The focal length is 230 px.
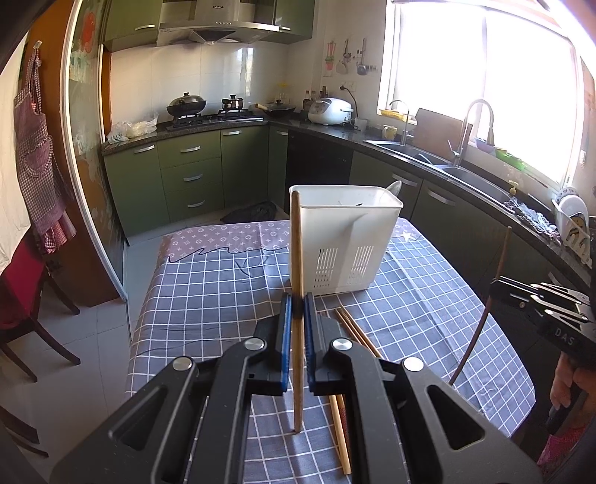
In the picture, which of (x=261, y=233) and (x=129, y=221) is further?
(x=129, y=221)

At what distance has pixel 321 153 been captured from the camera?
4.136 feet

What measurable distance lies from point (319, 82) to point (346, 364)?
218.3 cm

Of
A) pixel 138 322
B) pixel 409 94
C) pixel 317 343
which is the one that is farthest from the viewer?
pixel 409 94

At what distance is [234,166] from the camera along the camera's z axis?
1.675 metres

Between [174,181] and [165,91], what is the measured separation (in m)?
0.879

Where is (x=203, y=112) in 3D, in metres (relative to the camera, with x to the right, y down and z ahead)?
(-0.830, -1.173, 1.686)

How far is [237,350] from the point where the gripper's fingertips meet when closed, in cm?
6.0

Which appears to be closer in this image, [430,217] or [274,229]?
[274,229]

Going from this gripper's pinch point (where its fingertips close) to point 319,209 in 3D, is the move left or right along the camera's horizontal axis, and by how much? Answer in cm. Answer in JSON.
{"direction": "right", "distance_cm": 2.6}

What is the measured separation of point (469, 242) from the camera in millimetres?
688

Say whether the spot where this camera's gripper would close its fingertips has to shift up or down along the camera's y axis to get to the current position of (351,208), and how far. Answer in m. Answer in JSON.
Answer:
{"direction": "up", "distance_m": 0.076}

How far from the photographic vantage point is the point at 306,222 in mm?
259

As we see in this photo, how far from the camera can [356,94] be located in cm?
147.4

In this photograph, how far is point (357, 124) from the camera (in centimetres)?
149.4

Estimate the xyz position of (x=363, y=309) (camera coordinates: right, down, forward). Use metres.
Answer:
(0.103, 0.100, 0.332)

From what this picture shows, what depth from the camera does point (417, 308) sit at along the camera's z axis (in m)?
0.332

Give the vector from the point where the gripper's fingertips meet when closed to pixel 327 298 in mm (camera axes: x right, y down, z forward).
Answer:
(49, 49, 219)

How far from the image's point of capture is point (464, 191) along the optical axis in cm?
65.2

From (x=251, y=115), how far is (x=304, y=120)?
44.0cm

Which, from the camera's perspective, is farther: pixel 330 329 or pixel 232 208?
pixel 232 208

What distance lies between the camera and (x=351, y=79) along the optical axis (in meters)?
1.444

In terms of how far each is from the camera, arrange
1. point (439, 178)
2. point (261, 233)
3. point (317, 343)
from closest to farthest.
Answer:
point (317, 343)
point (261, 233)
point (439, 178)

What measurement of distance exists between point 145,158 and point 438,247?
1760mm

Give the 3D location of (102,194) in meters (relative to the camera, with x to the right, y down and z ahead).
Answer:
(-1.230, -0.318, 1.044)

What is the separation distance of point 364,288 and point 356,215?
0.495 feet

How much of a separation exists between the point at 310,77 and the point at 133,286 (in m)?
2.200
